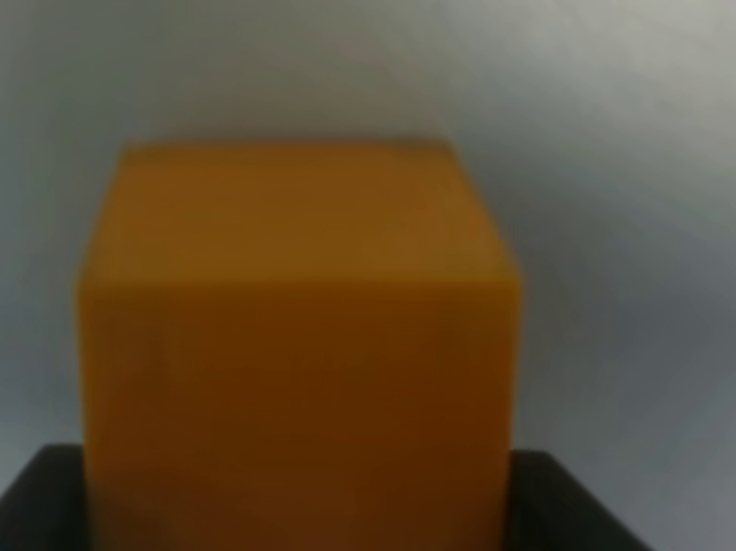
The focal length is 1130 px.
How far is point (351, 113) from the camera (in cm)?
13.8
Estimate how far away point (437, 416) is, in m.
0.108
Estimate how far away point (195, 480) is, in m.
0.109
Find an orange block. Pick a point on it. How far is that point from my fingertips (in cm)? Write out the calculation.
Where the fingertips would meet: pixel (299, 494), depth ~ 12.4 cm
Orange block: pixel (298, 308), depth ~ 10.5 cm
Forward = object depth - fingertip depth = 10.5 - 12.4 = -1.9 cm
Right of the fingertips ~ -0.1 cm
Down from the fingertips ~ -2.2 cm
Straight-line distance = sqrt(forward**2 + right**2 + down**2) = sqrt((-1.9)**2 + (-0.1)**2 + (-2.2)**2) = 2.9 cm
